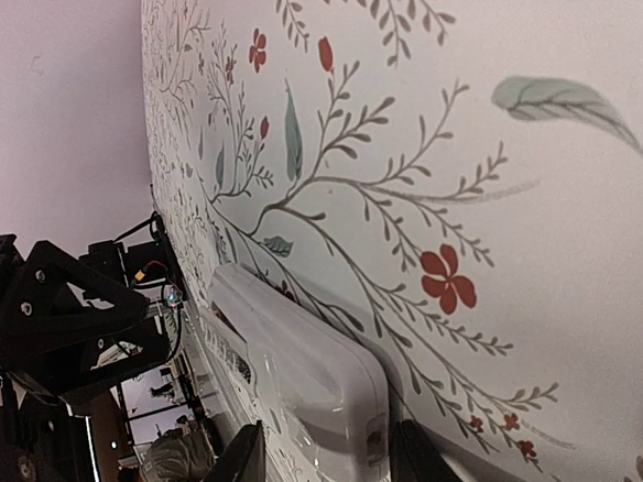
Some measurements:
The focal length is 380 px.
Input: Please report the distance between the lens and pixel (253, 306).
Output: about 139 mm
Input: Looking at this photo, is pixel (47, 85) or pixel (230, 25) farther from where the picture was taken?
Output: pixel (47, 85)
Input: Pixel (246, 227) and pixel (265, 30): which of them is farther from the lens?
Output: pixel (246, 227)
Input: Please report the distance between the lens and pixel (76, 0).
Output: about 462 mm
Input: How far off is pixel (239, 197) from whoever took this picture?
Output: about 174 mm
Input: How far apart are pixel (265, 30) and pixel (246, 227) in real space, point to point?
Output: about 91 mm
Input: what's the real distance pixel (253, 306) to pixel (239, 197)
Output: about 59 mm
